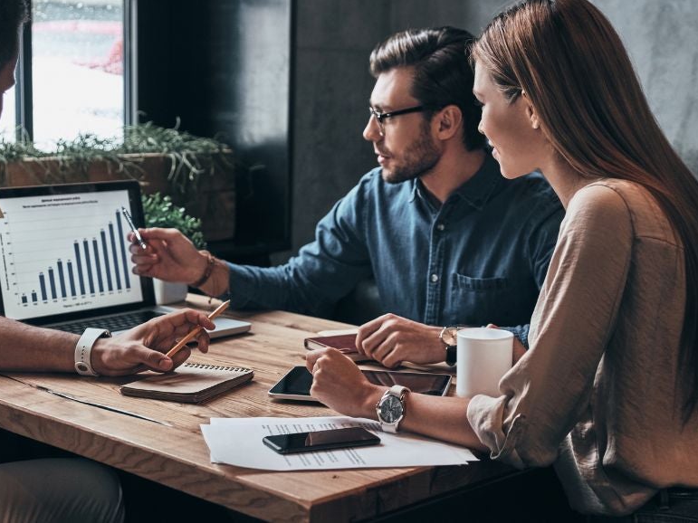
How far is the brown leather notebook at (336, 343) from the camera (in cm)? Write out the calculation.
Edge pixels: (303, 340), (369, 360)
True size parallel to the image plane ~ 14.3 cm
Size in pixels = sqrt((369 - 303)**2 + (360 - 340)**2) = 69 px
Focal length ~ 1080 px
Depth = focal length * true size / size in pixels = 1080 * 14.3 / 69 = 223.8 cm
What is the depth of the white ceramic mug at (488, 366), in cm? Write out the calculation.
Edge pixels: (485, 327), (485, 395)
True size parallel to the image plane ~ 11.9 cm
Size in pixels = 395 - 327 = 68 px
Depth = focal length * true size / size in pixels = 1080 * 11.9 / 68 = 189.0 cm
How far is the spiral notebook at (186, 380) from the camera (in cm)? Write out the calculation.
Edge pixels: (119, 391), (253, 373)
True size parallel to the image plane ~ 24.1 cm
Size in pixels = sqrt((253 - 119)**2 + (391 - 373)**2) = 135 px
Depth = focal length * true size / size in pixels = 1080 * 24.1 / 135 = 192.8 cm
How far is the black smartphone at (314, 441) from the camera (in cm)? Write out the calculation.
Edge pixels: (268, 446), (376, 435)
True size parallel to the image plane ~ 16.5 cm
Size in pixels = sqrt((376 - 268)**2 + (446 - 435)**2) = 109 px
Depth = focal length * true size / size in pixels = 1080 * 16.5 / 109 = 163.5 cm
